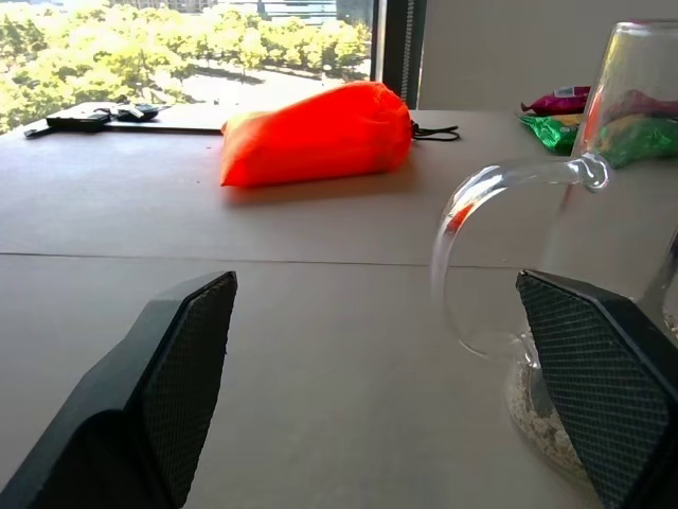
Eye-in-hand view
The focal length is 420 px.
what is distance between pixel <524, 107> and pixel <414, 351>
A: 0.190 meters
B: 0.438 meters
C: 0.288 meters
B: 0.438 meters
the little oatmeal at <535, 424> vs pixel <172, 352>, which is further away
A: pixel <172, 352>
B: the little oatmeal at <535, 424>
B: the little oatmeal at <535, 424>
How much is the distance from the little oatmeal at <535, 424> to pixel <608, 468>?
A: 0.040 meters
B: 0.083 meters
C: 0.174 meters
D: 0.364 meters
B: 0.083 meters
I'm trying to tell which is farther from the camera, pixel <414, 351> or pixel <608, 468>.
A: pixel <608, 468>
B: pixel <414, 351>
B: pixel <414, 351>
